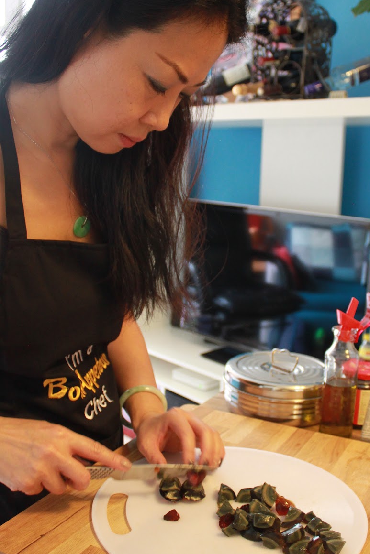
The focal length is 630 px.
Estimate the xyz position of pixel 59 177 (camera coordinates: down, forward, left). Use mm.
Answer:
(-159, 1007, 199)

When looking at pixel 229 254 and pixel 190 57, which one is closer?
pixel 190 57

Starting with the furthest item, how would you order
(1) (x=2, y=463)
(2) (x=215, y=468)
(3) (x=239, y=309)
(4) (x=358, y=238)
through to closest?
1. (3) (x=239, y=309)
2. (4) (x=358, y=238)
3. (2) (x=215, y=468)
4. (1) (x=2, y=463)

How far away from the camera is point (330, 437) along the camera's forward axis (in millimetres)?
1042

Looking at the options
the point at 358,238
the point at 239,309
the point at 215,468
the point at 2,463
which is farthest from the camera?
the point at 239,309

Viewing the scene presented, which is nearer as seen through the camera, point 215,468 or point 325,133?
point 215,468

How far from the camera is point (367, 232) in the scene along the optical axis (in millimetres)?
2070

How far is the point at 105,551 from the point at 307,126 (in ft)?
6.29

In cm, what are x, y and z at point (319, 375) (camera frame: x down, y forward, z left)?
(18, 115, -25)

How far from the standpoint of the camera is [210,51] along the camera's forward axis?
2.82ft

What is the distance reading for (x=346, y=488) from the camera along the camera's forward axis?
34.4 inches

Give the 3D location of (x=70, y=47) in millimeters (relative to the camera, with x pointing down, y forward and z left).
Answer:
(-305, 847, 152)

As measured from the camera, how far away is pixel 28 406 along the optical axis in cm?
94

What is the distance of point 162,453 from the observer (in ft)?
3.20

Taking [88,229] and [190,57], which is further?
[88,229]

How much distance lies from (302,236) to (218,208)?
0.49m

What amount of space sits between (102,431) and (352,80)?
5.29ft

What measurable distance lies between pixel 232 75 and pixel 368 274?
3.30 ft

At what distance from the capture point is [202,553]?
0.72 meters

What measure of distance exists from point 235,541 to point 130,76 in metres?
0.60

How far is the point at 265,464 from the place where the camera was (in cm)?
94

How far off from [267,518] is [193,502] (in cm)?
12

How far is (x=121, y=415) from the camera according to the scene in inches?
44.9
